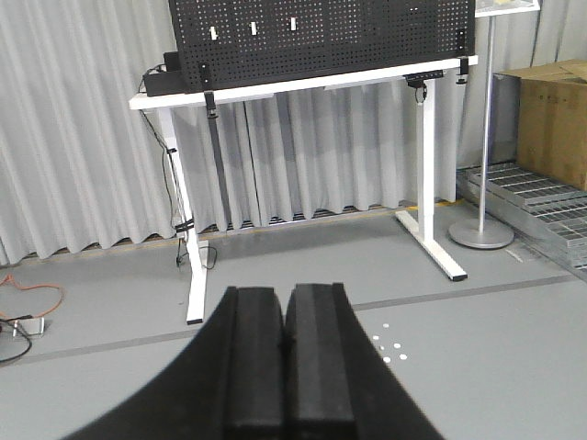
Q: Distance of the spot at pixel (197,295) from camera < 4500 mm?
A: Yes
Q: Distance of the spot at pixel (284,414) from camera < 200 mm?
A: Yes
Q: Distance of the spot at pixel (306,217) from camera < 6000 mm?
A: Yes
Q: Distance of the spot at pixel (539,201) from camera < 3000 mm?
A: Yes
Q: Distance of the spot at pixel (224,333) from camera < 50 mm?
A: No
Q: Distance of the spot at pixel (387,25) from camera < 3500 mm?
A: Yes
